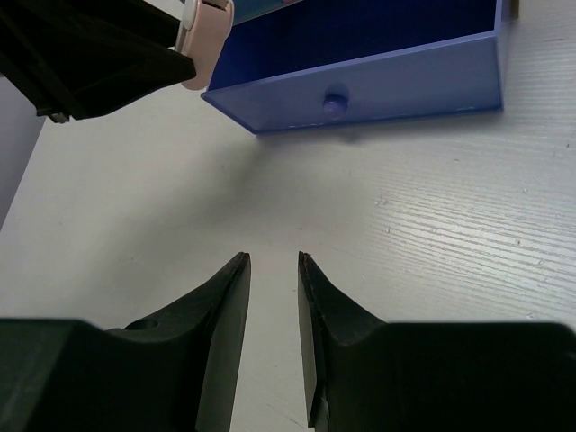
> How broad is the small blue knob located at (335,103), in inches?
0.7
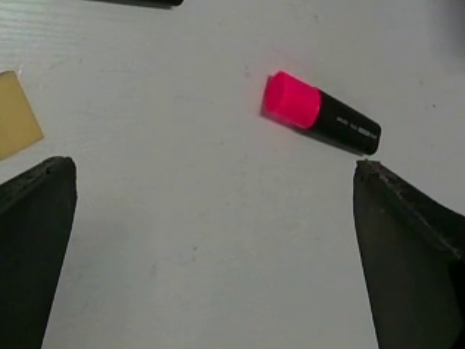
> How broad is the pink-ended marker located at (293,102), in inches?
1.1
